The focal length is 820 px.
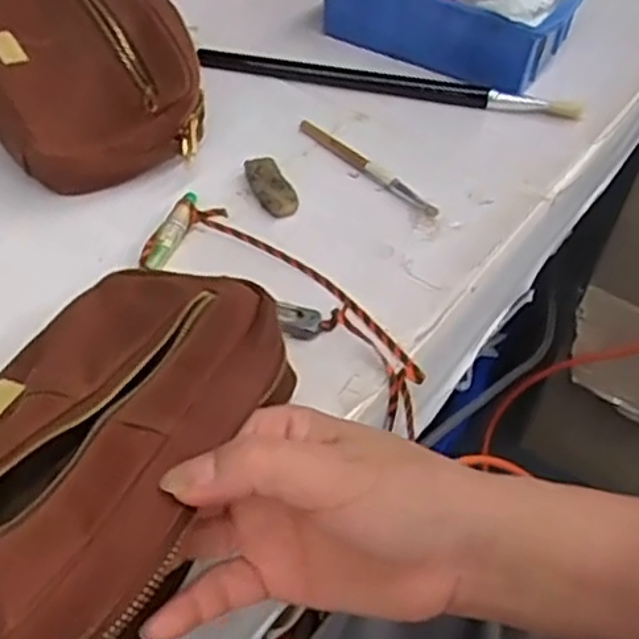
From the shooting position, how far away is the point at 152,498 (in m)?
0.275

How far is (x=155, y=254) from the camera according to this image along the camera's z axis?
47.9 centimetres

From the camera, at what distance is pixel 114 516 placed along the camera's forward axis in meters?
0.271

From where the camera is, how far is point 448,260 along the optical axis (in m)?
0.502

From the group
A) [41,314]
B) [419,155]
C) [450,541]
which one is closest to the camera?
[450,541]

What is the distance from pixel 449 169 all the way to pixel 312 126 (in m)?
0.105

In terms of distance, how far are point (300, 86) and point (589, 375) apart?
2.131 feet

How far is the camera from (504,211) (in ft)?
1.780

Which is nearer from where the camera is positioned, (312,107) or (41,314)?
(41,314)

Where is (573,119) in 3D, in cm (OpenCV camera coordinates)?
(20.1, -15.9, 63.4)

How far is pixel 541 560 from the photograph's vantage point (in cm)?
30.2

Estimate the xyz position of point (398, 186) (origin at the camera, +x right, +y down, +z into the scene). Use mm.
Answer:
(53, -90, 547)

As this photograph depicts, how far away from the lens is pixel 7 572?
0.846 feet

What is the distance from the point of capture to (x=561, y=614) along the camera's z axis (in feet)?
1.054

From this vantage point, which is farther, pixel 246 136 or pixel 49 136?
pixel 246 136

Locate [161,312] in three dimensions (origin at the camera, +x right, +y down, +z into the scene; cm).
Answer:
(-6.6, -0.3, 34.9)

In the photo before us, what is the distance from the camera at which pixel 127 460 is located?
0.941 ft

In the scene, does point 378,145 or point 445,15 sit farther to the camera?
point 445,15

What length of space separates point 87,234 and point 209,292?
17.7cm

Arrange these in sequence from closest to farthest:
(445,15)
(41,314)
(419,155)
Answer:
1. (41,314)
2. (419,155)
3. (445,15)

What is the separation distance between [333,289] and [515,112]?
25.4 cm

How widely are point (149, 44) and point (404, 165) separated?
0.186 m

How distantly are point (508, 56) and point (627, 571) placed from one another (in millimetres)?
464
